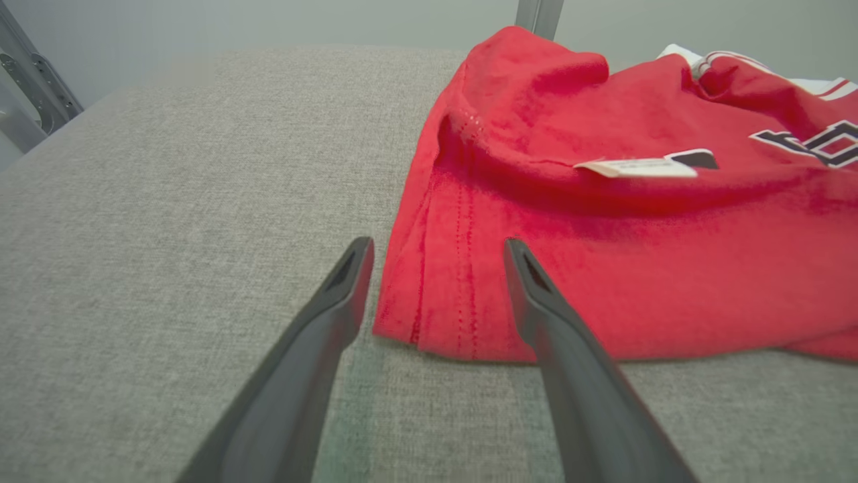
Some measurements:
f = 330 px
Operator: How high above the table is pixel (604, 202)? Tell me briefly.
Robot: Its height is 0.7 inches.
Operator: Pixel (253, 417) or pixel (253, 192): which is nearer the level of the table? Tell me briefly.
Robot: It's pixel (253, 192).
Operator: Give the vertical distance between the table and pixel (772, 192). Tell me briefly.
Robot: It's 0.6 inches up.
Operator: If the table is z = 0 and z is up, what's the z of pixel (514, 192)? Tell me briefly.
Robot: It's 0.7 inches up.
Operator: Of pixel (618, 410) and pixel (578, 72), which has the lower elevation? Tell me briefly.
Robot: It's pixel (578, 72).
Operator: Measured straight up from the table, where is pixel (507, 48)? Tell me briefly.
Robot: It's 1.1 inches up.
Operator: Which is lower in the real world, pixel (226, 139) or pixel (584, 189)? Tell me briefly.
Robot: Pixel (226, 139) is lower.
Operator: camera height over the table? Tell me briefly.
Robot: It's 4.4 inches up.
